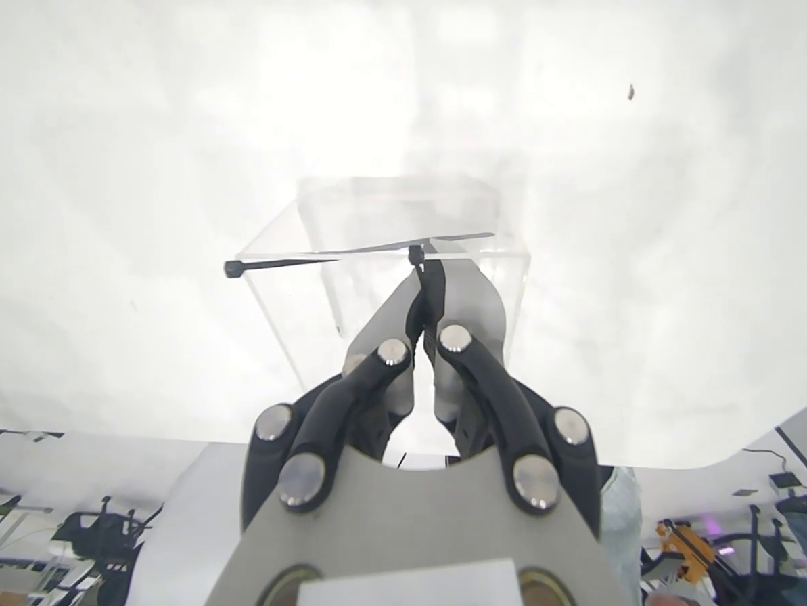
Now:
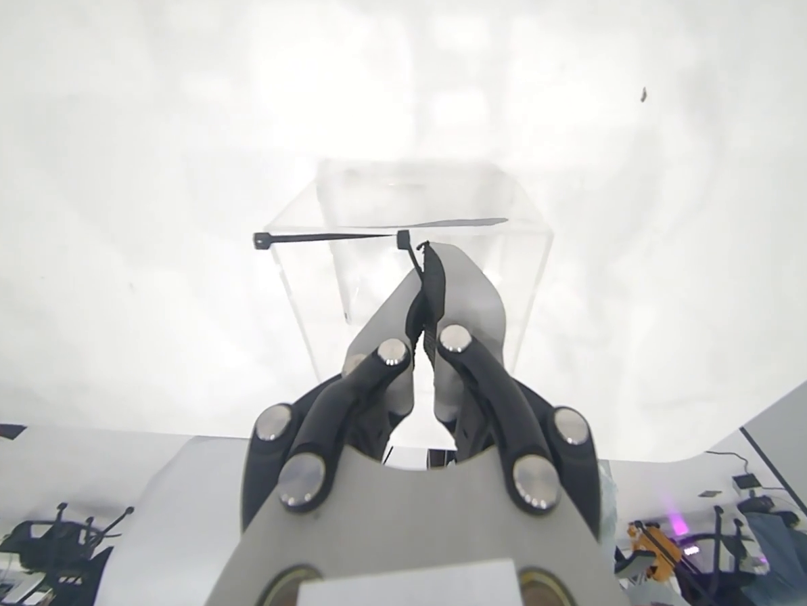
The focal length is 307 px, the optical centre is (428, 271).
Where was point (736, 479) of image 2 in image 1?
[773, 478]
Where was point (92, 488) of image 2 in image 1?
[132, 482]
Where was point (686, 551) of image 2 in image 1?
[720, 551]
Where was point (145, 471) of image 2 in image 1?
[179, 466]
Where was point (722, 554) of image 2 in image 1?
[760, 556]
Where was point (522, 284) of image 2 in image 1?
[518, 292]
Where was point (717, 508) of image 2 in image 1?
[753, 507]
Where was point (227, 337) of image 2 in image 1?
[229, 349]
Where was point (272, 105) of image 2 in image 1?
[246, 123]
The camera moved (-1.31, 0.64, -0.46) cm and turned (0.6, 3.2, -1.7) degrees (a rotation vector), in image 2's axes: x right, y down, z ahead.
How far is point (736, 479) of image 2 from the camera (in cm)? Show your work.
In image 1: (773, 478)
Lens distortion: small
With the camera's turn undone = (773, 478) rotated by (-0.6, -3.2, 1.7) degrees = (733, 480)
Disparity in x = 733 - 736 = -3 px, too small to triangulate
Depth: about 215.2 cm
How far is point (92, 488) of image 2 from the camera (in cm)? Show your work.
In image 1: (132, 482)
Lens distortion: too large to triangulate
Depth: about 240.2 cm
